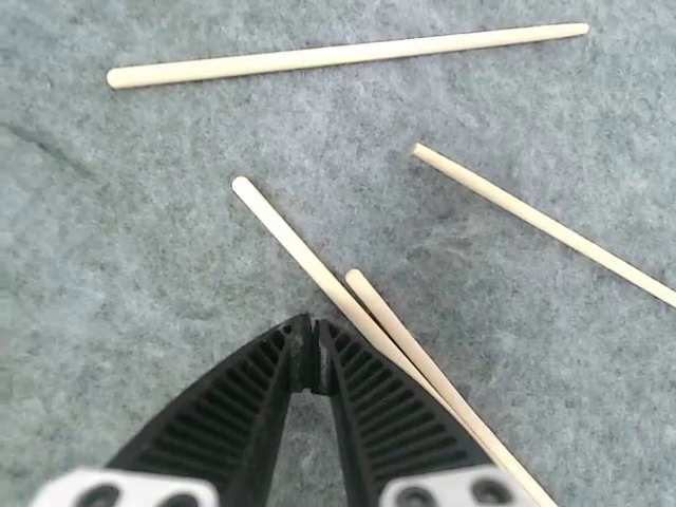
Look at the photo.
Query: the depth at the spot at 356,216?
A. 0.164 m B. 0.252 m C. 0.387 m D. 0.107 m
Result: A
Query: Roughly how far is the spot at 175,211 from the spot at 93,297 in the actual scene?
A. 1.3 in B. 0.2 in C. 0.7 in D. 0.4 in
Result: A
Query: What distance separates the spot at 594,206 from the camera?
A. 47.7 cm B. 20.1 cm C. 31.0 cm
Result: B
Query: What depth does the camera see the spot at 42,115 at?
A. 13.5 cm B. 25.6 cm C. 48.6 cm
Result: A
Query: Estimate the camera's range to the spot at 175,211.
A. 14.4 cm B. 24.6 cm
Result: A
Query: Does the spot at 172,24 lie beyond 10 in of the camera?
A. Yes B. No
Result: B
